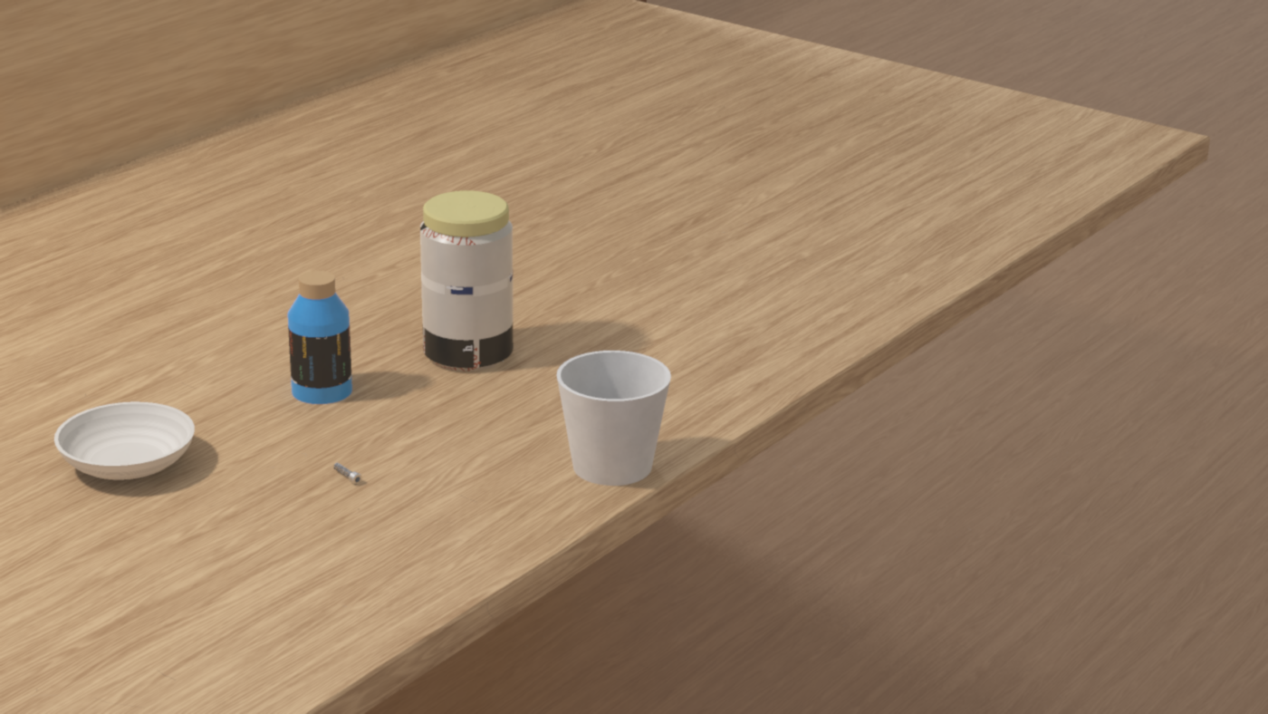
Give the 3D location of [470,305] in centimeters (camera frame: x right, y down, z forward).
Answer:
(-14.0, -4.4, 196.0)

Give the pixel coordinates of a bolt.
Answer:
[348, 473]

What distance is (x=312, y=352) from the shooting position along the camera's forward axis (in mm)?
1910

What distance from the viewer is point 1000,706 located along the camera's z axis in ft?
9.30

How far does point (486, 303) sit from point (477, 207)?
82 millimetres

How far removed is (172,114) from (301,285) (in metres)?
0.64

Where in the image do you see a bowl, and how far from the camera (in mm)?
(124, 439), 1857 mm

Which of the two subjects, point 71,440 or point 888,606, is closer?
point 71,440

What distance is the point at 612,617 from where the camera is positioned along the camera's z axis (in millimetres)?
3003

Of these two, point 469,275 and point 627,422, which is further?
point 469,275

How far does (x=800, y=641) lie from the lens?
296.0 cm

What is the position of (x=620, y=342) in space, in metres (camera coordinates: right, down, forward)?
(-0.012, -0.013, 2.051)

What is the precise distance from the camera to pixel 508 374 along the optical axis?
198.9cm

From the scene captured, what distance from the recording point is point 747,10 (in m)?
5.44

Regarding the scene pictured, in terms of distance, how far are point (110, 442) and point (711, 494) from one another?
5.105 ft

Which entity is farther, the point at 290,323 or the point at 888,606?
the point at 888,606

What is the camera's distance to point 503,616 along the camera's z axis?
1679mm

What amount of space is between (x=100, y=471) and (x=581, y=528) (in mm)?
379

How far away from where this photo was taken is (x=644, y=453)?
5.928 feet
